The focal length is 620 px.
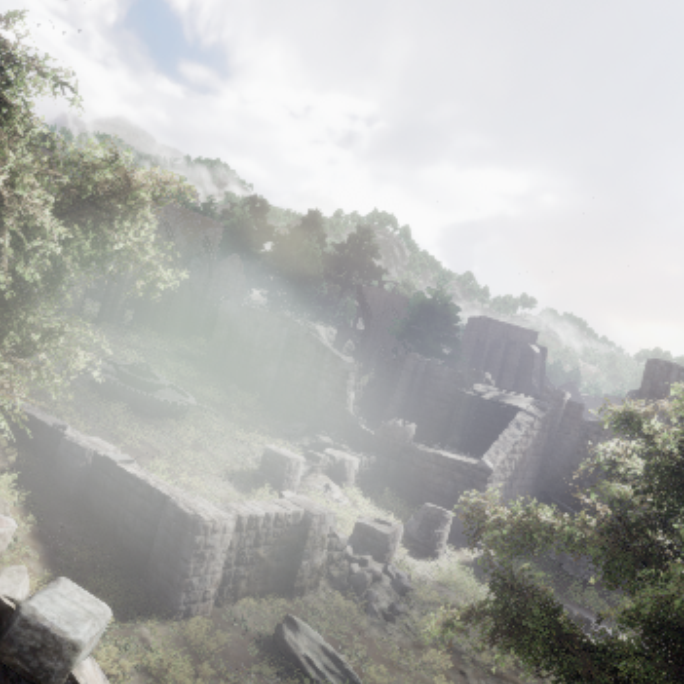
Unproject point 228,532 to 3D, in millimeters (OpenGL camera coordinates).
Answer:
(-2935, -4729, -16119)

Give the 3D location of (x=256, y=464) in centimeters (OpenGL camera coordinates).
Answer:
(-403, -544, -2873)

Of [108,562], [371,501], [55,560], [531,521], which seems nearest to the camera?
[531,521]

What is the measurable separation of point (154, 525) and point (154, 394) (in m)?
14.1

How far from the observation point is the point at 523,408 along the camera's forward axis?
37825mm

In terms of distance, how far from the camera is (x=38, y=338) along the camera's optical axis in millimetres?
10554

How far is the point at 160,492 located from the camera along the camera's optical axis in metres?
16.5

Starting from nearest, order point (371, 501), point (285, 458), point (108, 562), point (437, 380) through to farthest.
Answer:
1. point (108, 562)
2. point (285, 458)
3. point (371, 501)
4. point (437, 380)

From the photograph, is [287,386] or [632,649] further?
[287,386]

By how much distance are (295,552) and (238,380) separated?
76.9 ft

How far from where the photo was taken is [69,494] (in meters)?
17.9

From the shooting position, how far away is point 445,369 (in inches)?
1756

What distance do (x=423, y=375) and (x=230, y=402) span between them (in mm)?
15010

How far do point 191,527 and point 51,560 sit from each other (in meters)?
3.40

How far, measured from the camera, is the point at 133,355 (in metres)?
35.6

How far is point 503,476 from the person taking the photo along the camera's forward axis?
34.8 m

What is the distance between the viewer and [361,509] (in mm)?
29329

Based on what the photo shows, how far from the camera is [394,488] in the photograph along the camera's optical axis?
114 feet

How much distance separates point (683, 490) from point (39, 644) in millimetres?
9693

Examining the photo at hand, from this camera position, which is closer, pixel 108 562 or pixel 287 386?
pixel 108 562

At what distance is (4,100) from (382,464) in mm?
28535

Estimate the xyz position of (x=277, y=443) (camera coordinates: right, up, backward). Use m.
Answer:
(-3.54, -5.17, -33.22)

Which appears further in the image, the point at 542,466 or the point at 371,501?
the point at 542,466
